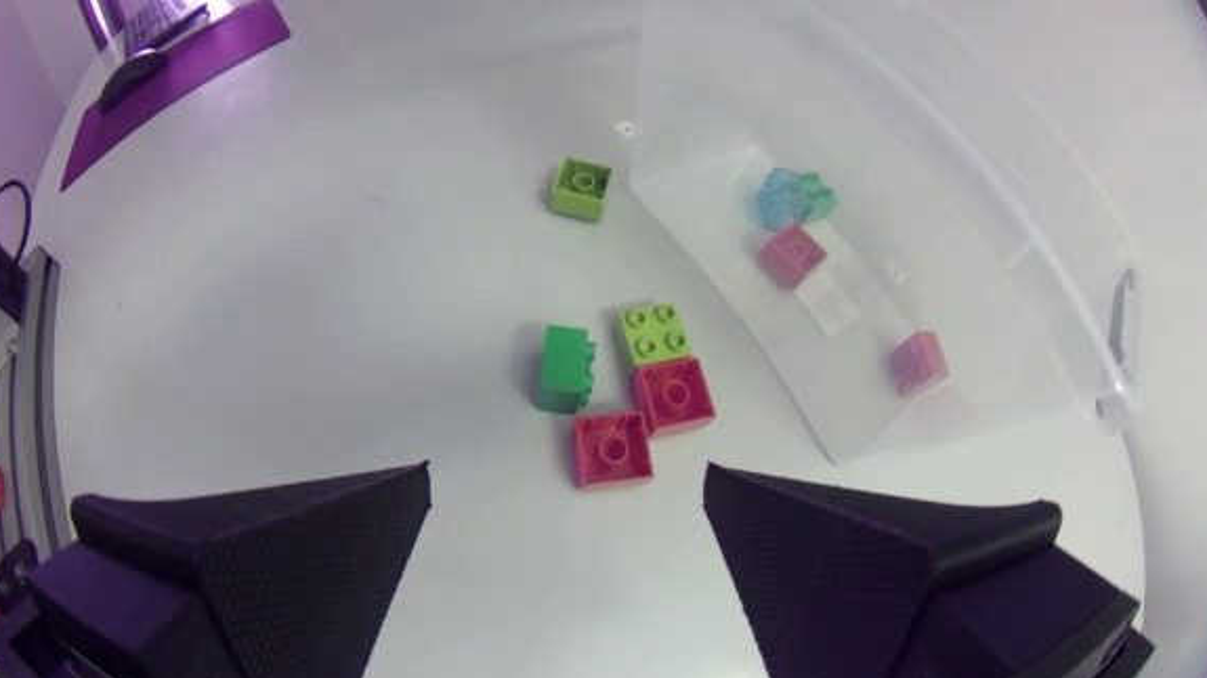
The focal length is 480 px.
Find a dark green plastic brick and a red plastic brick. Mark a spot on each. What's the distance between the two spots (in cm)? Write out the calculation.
Dark green plastic brick: at (565, 364), depth ≈ 21.3 cm
Red plastic brick: at (611, 446), depth ≈ 21.4 cm
Gap in the image plane ≈ 4.3 cm
Depth gap = 21.4 - 21.3 = 0.1 cm
Straight-line distance = √(gap in the image plane² + depth gap²) = √(4.3² + 0.1²) = 4.3 cm
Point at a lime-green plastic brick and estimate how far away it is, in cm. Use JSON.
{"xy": [582, 185], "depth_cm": 28.3}
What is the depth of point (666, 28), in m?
0.186
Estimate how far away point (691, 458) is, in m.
0.231
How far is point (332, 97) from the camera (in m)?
0.334
